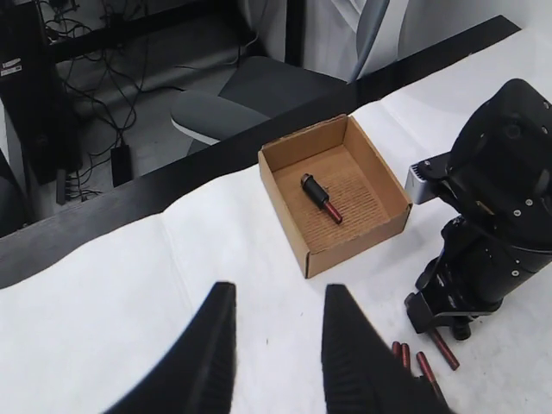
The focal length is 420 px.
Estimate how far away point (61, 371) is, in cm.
40.6
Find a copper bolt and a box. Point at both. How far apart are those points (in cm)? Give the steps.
Copper bolt: pixel (434, 334), depth ~ 43.5 cm
Box: pixel (332, 150), depth ~ 60.8 cm
Gap in the image plane ~ 21.7 cm
Depth gap = 60.8 - 43.5 = 17.3 cm
Distance = sqrt(gap in the image plane**2 + depth gap**2) = sqrt(21.7**2 + 17.3**2) = 27.8 cm
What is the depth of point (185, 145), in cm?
157.0
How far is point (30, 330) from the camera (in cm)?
43.2
